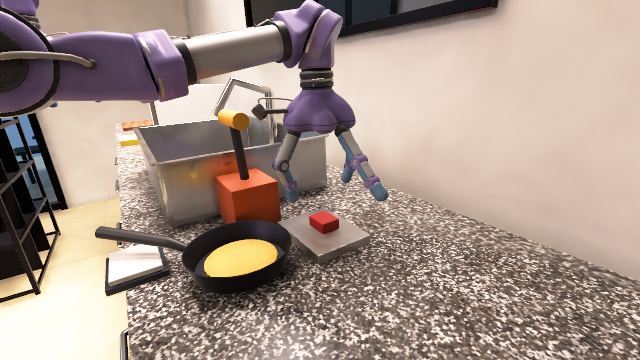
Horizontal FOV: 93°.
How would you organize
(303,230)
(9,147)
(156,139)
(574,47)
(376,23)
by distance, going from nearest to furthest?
(303,230) → (574,47) → (376,23) → (156,139) → (9,147)

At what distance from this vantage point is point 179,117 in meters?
1.610

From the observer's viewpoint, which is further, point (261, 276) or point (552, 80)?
point (552, 80)

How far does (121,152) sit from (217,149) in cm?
52.7

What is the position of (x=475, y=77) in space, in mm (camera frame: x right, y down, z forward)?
(432, -285, 842)

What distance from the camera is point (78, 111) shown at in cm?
297.2

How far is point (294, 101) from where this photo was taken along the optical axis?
541mm

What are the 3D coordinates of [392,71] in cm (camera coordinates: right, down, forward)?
(25.9, -38.8, 108.4)

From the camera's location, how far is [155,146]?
115.1 centimetres

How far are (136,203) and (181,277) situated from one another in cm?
42.5

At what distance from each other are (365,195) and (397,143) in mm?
418

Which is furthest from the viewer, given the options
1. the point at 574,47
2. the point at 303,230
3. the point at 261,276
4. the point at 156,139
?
the point at 156,139

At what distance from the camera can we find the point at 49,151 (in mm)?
2929

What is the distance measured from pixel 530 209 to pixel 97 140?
3.696 metres

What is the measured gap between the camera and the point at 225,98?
0.940 m

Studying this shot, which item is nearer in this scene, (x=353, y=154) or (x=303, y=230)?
(x=353, y=154)

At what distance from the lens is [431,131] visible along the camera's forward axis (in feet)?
3.283

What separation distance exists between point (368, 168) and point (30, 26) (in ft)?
1.413

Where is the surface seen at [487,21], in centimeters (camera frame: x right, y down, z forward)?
(43.4, -41.1, 78.5)

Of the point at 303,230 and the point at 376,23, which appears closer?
the point at 303,230

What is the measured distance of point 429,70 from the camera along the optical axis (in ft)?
3.143

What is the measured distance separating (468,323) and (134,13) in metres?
3.802

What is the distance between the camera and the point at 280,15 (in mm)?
458
